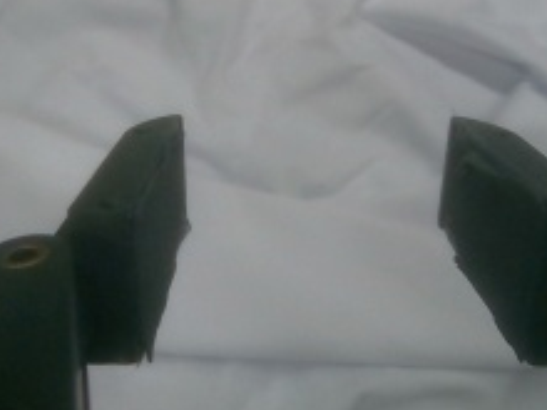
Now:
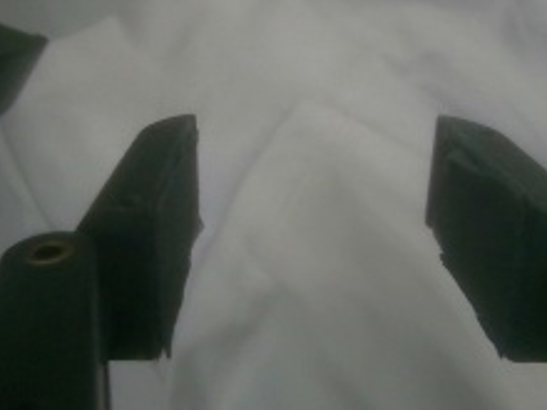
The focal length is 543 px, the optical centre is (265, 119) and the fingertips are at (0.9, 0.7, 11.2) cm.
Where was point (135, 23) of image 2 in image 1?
out of view
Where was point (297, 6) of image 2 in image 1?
[7, 38]
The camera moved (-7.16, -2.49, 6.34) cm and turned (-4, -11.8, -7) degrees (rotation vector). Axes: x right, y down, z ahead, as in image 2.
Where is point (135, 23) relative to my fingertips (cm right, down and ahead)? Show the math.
Same point in image 1: out of view, so can't triangulate
Estimated depth ≈ 20.5 cm
Right of the camera = (x − centre x) × depth ÷ focal length = (135 − 265) × 20.5 ÷ 543 = -4.9 cm
Down from the camera = (y − centre y) × depth ÷ focal length = (23 − 119) × 20.5 ÷ 543 = -3.6 cm
From the fingertips = (right, down, depth) − fingertips = (-4.9, -3.6, 20.5) − (0.9, 0.7, 11.2) = (-5.8, -4.3, 9.3) cm
Would the fingertips close on that exact spot? no
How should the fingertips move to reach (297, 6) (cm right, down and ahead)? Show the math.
Same point in image 1: (7, 38)
Lens distortion: small
With the camera's turn undone = (7, 38) rotated by (4, 11.8, 7) degrees = (144, -17)
Disparity in x = 144 − 297 = -153 px
Pixels from centre = 144 − 265 = -121 px
Depth = (focal length × move right − pixels from centre × move ahead) ÷ disparity = (543 × (-7.16) − (-121) × 6.34) ÷ (-153) = (-3887.88 − (-767.14)) ÷ (-153) = -3120.74 ÷ (-153) = 20.4 cm
Right of the camera = (x − centre x) × depth ÷ focal length = (297 − 265) × 20.4 ÷ 543 = 1.2 cm
Down from the camera = (y − centre y) × depth ÷ focal length = (6 − 119) × 20.4 ÷ 543 = -4.2 cm
From the fingertips = (right, down, depth) − fingertips = (1.2, -4.2, 20.4) − (0.9, 0.7, 11.2) = (0.3, -4.9, 9.2) cm
Would the fingertips close on that exact spot? no
